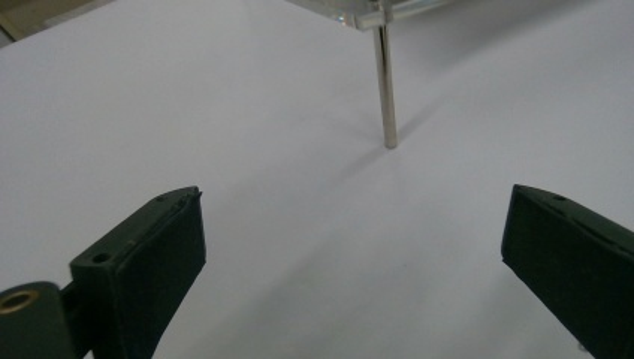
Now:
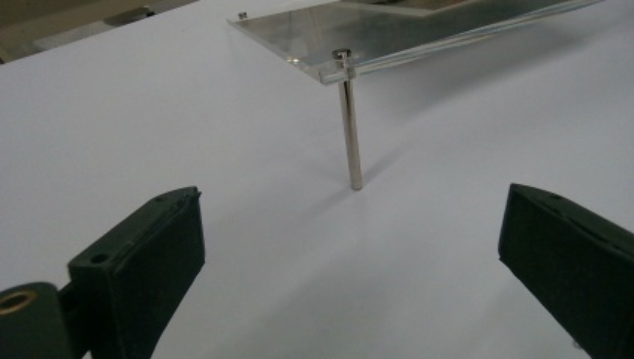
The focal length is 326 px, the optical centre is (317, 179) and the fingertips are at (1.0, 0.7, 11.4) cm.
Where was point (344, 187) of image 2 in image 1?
[377, 146]
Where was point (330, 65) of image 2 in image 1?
[365, 8]
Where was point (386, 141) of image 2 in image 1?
[421, 95]
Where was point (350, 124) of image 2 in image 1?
[385, 77]
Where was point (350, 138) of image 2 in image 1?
[385, 92]
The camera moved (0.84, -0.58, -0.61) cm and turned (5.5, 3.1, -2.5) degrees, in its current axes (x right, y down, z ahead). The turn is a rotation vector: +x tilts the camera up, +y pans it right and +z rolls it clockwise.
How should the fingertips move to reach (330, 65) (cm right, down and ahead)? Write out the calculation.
Match in image 1: (365, 8)
Lens distortion: small
Without the rotation = (365, 8) rotated by (-5.5, -3.1, 2.5) degrees = (352, 49)
Parallax in x = 352 - 330 = 22 px
Pixels from centre = 352 - 317 = 35 px
Depth = (focal length · move right - pixels from centre · move ahead) / parallax = (326 · 0.84 - 35 · (-0.61)) / 22 = (273.84 - (-21.35)) / 22 = 295.19 / 22 = 13.4 cm
Right of the camera = (x - centre x) · depth / focal length = (330 - 317) · 13.4 / 326 = 0.5 cm
Down from the camera = (y - centre y) · depth / focal length = (65 - 179) · 13.4 / 326 = -4.7 cm
Offset = (right, down, depth) - fingertips = (0.5, -4.7, 13.4) - (1.0, 0.7, 11.4) = (-0.5, -5.4, 2.0) cm
Between the fingers? no
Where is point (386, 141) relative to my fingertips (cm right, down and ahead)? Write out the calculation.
Match in image 1: (421, 95)
Lens distortion: small
Without the rotation = (421, 95) rotated by (-5.5, -3.1, 2.5) degrees = (403, 133)
Parallax in x = 403 - 386 = 17 px
Pixels from centre = 403 - 317 = 86 px
Depth = (focal length · move right - pixels from centre · move ahead) / parallax = (326 · 0.84 - 86 · (-0.61)) / 17 = (273.84 - (-52.46)) / 17 = 326.3 / 17 = 19.2 cm
Right of the camera = (x - centre x) · depth / focal length = (386 - 317) · 19.2 / 326 = 4.1 cm
Down from the camera = (y - centre y) · depth / focal length = (141 - 179) · 19.2 / 326 = -2.2 cm
Offset = (right, down, depth) - fingertips = (4.1, -2.2, 19.2) - (1.0, 0.7, 11.4) = (3.1, -2.9, 7.8) cm
Between the fingers? no
